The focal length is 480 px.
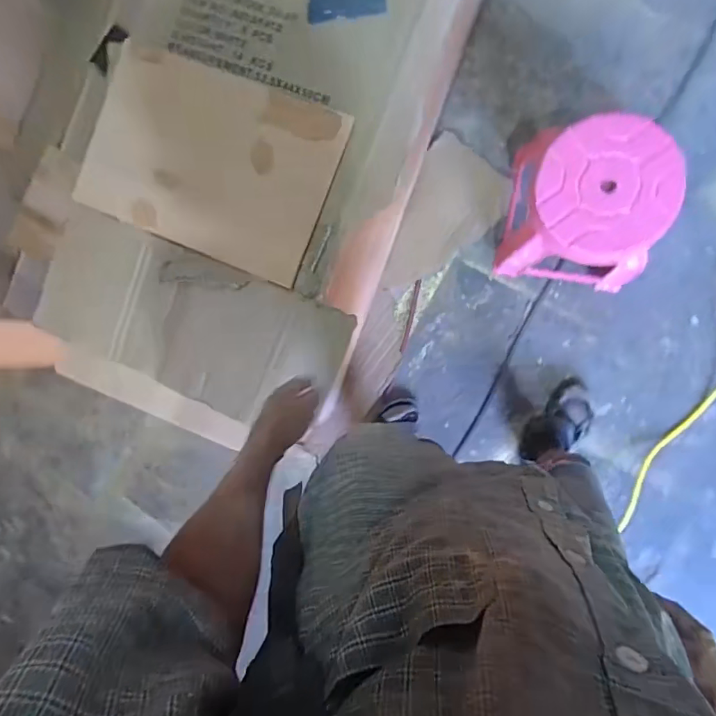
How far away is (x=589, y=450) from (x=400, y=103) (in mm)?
849

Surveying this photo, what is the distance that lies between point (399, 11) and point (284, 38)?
0.178m

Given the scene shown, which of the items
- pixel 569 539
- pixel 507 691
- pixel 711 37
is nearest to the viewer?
pixel 507 691

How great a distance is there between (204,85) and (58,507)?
4.626 feet

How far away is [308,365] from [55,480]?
1243mm

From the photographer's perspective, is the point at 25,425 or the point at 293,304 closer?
the point at 293,304

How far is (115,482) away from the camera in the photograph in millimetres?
1368

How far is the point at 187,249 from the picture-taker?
0.769 m

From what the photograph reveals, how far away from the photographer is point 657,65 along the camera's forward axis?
105.7cm

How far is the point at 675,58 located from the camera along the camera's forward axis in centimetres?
105.5

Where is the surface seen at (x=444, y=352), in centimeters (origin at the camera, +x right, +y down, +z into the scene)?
(21.2, -1.4, 118.1)

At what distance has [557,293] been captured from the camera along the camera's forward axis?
112.6 centimetres

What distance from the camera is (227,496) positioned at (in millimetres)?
379

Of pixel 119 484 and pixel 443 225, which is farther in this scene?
pixel 119 484

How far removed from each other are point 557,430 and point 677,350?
12.72 inches

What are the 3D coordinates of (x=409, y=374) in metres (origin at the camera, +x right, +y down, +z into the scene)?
(0.127, 0.040, 1.187)

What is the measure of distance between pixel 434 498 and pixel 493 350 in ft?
2.824

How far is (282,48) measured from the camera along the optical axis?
28.92 inches

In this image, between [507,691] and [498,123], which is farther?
[498,123]

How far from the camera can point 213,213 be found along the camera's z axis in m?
0.752

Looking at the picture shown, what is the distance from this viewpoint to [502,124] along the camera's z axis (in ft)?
3.723

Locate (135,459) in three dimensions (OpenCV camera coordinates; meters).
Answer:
(-0.630, 0.287, 1.369)

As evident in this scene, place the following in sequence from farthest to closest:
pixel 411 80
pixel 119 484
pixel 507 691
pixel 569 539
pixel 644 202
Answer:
pixel 119 484
pixel 644 202
pixel 411 80
pixel 569 539
pixel 507 691
